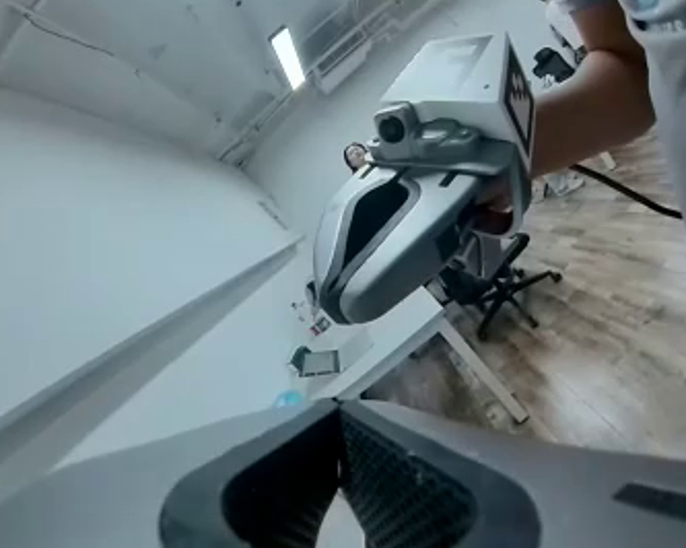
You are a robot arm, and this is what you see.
1. What's farther from the viewpoint: the point at column 340, row 431 or the point at column 384, row 394? Answer in a sentence.
In this photo, of the point at column 340, row 431 and the point at column 384, row 394, the more distant one is the point at column 384, row 394.
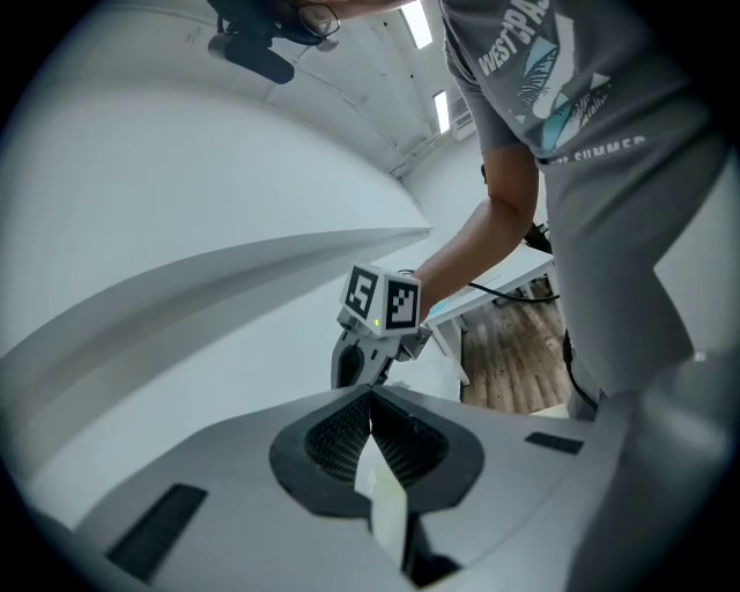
2. What's farther from the viewpoint: the point at column 359, row 308 or the point at column 460, row 184? Answer in a sentence.
In this photo, of the point at column 359, row 308 and the point at column 460, row 184, the more distant one is the point at column 460, row 184.
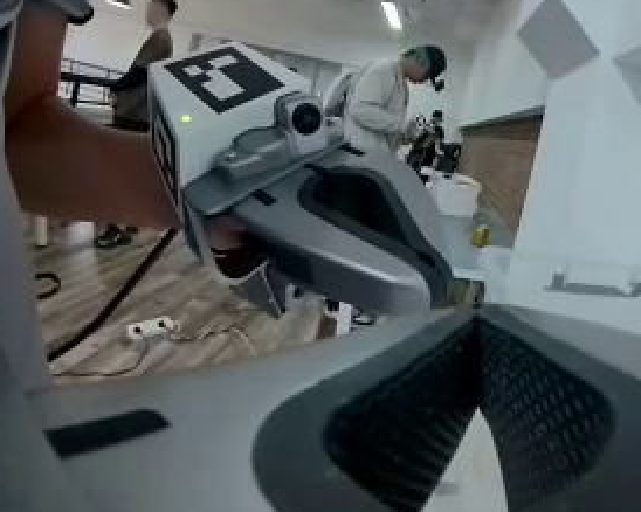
3. What's farther from the viewpoint: the point at column 555, row 239 or the point at column 419, row 248? Answer in a sentence.
In this photo, of the point at column 555, row 239 and the point at column 419, row 248, the more distant one is the point at column 555, row 239.
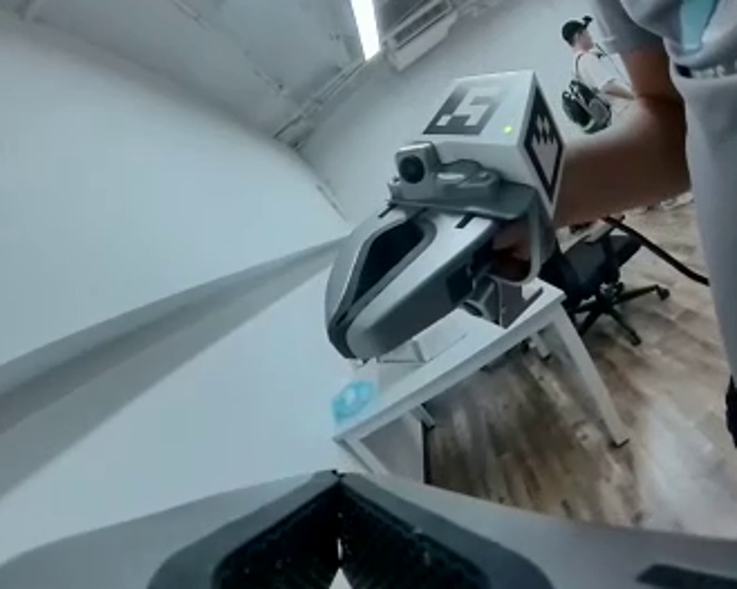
4. What's farther from the viewpoint: the point at column 478, row 122 or the point at column 187, row 99? Answer in a sentence.
In this photo, of the point at column 478, row 122 and the point at column 187, row 99, the more distant one is the point at column 187, row 99.
